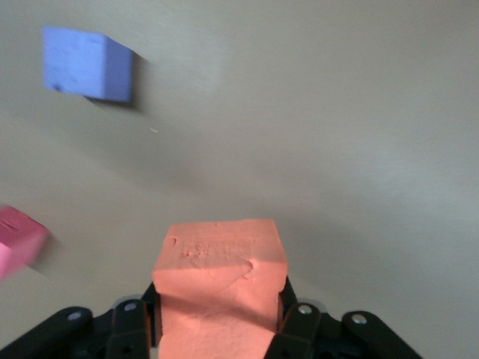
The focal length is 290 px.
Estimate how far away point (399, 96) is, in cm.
31.5
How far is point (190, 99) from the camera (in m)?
0.334
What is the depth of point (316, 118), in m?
0.328
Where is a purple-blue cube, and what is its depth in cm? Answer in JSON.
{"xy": [87, 62], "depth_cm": 27.7}
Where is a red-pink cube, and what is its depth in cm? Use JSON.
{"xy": [19, 238], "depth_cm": 34.9}
